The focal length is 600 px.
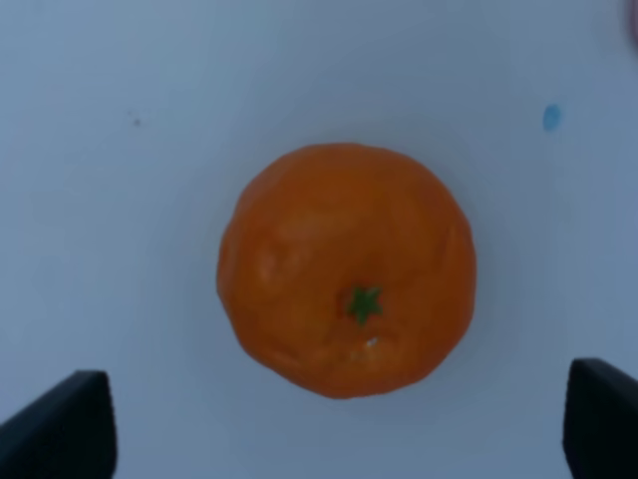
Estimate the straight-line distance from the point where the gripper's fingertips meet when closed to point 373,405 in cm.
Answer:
11.7

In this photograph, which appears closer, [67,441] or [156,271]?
[67,441]

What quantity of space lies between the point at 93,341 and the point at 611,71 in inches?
8.02

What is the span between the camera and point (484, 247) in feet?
0.73

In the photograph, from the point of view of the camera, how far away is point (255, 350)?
0.17 meters

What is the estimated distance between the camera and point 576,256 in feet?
0.75

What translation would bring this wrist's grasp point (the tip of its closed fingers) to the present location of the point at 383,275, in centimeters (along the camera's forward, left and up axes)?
(4.3, -1.3, 2.2)

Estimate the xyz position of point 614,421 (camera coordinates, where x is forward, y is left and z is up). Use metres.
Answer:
(0.101, -0.049, -0.029)

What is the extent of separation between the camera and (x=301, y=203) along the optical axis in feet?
0.53

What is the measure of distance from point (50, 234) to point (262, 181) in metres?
0.08

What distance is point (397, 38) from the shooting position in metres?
0.20

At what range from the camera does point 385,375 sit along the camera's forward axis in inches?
6.54

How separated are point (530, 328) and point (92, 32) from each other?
18.6 centimetres

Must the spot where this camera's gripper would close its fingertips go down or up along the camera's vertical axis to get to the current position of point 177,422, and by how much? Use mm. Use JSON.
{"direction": "down", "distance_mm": 35}

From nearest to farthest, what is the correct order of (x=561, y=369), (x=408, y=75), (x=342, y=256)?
(x=342, y=256) < (x=408, y=75) < (x=561, y=369)

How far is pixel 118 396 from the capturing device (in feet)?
0.71

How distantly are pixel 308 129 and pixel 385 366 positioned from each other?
0.276 feet

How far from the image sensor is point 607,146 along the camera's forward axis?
0.719 feet

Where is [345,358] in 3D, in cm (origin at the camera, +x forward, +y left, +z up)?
(16.5, -0.7, -3.1)

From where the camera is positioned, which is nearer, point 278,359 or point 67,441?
point 67,441

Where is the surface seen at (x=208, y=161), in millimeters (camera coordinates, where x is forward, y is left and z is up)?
(200, 37, 28)

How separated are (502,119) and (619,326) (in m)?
0.10

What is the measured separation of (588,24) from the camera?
207mm

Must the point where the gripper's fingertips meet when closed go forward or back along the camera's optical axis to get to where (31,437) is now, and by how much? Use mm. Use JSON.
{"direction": "back", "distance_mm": 28}

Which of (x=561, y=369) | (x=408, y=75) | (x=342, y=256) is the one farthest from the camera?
(x=561, y=369)

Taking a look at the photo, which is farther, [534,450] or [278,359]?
[534,450]

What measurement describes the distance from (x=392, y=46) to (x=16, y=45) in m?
0.12
